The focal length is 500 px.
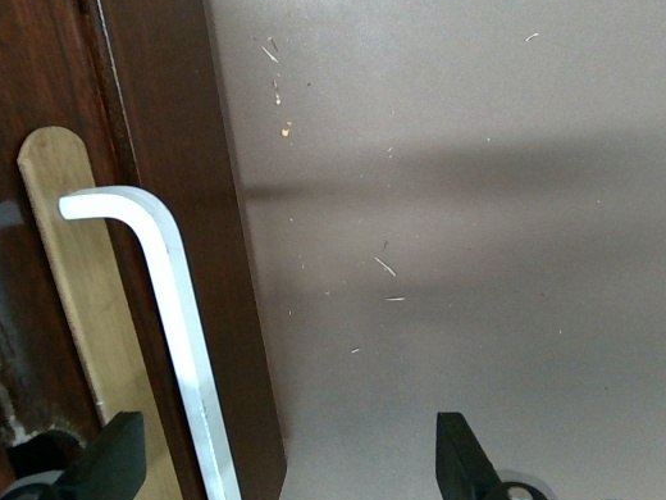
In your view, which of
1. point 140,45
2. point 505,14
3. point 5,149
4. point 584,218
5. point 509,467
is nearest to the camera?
point 5,149

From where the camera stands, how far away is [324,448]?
1.205 feet

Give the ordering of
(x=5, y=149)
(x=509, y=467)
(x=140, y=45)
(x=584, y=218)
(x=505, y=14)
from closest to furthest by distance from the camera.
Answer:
(x=5, y=149), (x=140, y=45), (x=505, y=14), (x=584, y=218), (x=509, y=467)

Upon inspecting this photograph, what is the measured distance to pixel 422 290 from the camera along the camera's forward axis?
0.314 meters

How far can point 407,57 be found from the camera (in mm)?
268

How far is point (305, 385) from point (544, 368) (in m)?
0.159

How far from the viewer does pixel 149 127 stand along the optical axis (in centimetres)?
20.2

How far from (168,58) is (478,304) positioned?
0.224m

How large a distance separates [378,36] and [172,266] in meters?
0.180

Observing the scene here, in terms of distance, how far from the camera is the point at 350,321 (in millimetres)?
328

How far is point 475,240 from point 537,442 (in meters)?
0.152

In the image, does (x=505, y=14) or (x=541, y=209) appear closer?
(x=505, y=14)

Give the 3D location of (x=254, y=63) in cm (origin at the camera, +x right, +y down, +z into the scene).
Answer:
(-4.5, -10.7, 28.0)

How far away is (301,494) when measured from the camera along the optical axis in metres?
0.386

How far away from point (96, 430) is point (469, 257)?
21.9cm

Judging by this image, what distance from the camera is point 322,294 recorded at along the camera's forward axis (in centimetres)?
32.4

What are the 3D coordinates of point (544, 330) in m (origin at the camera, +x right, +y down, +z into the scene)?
(0.131, 0.050, 0.311)

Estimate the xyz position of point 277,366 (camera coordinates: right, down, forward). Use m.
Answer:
(-0.039, 0.081, 0.348)

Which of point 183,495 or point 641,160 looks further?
point 641,160

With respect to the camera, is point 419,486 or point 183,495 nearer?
point 183,495

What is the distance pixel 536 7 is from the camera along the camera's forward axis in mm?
251

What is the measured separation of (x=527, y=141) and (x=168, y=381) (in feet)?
0.725

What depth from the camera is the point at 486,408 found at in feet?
1.103
